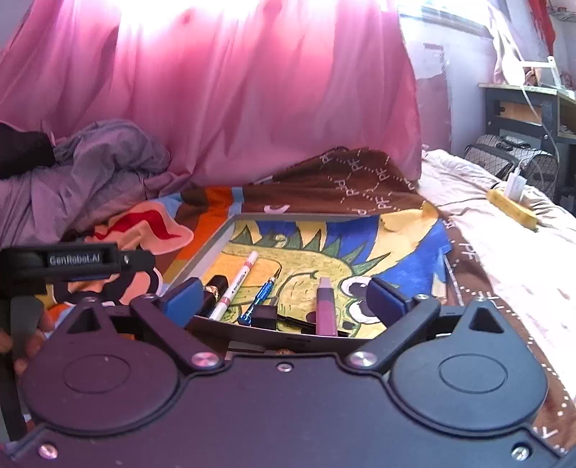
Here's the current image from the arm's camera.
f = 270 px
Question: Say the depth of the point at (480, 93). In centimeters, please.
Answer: 78.1cm.

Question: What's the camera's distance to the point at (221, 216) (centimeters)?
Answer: 57.3cm.

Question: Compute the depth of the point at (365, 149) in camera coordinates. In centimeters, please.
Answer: 63.9cm.

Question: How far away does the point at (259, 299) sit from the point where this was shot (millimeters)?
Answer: 333mm.

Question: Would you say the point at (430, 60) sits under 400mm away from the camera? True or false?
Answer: False.

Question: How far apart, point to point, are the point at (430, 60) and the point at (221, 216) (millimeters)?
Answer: 888mm.

